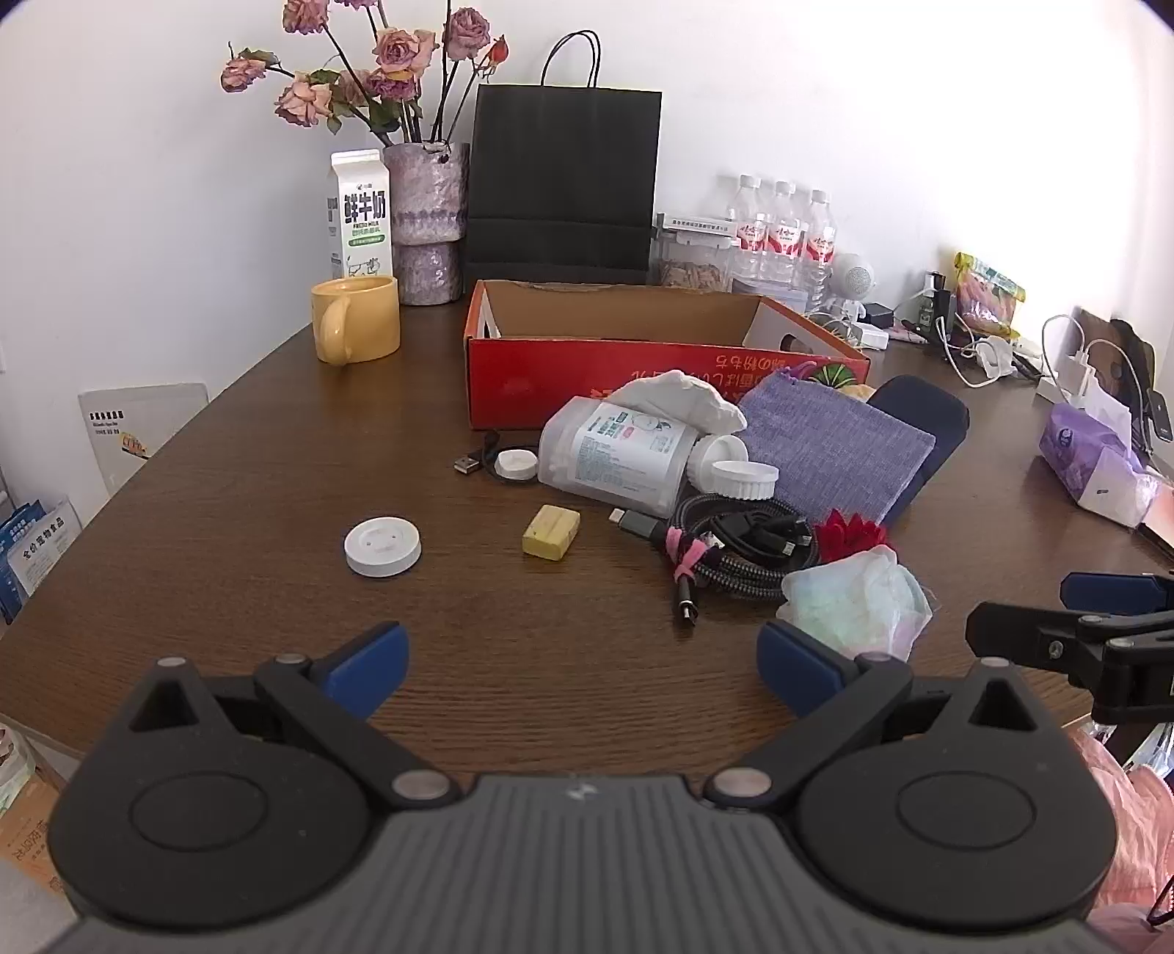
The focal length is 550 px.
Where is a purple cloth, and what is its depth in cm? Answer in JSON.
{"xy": [837, 456], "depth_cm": 30.8}
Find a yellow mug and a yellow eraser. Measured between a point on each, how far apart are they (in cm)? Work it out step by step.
Yellow mug: pixel (356, 320), depth ≈ 49.6 cm
Yellow eraser: pixel (551, 533), depth ≈ 28.1 cm
Offset in the image plane ≈ 28.4 cm
Depth offset = 49.6 - 28.1 = 21.5 cm
Straight-line distance = sqrt(offset in the image plane^2 + depth offset^2) = sqrt(28.4^2 + 21.5^2) = 35.6 cm
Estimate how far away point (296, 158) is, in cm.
68.4
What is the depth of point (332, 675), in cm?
9.5
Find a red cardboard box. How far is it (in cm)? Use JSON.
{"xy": [588, 368], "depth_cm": 38.0}
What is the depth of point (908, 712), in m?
0.078
